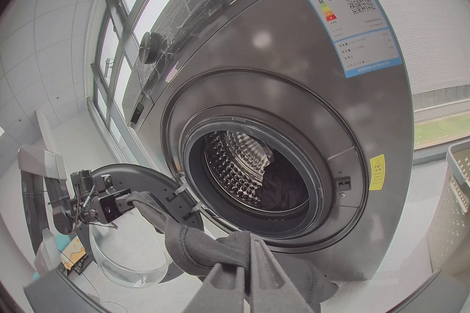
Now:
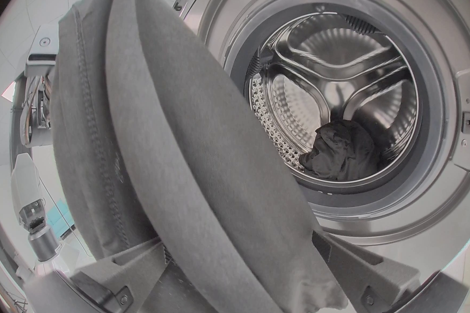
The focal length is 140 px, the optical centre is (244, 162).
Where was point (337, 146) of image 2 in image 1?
[277, 184]
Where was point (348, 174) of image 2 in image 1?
[289, 202]
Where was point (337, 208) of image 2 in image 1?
[277, 231]
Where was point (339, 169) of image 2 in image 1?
[281, 200]
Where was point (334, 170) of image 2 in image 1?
[277, 202]
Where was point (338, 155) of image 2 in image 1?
[278, 191]
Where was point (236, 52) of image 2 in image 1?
[189, 149]
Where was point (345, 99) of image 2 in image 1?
hidden
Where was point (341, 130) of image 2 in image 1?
[280, 169]
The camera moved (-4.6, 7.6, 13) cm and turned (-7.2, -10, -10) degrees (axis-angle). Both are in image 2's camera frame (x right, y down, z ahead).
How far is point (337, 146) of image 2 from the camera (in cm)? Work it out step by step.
Same point in image 1: (277, 184)
Lens distortion: too large to triangulate
Depth by eye ≈ 28.4 cm
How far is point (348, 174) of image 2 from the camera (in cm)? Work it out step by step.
Same point in image 1: (289, 202)
Lens distortion: too large to triangulate
Depth by eye ≈ 27.1 cm
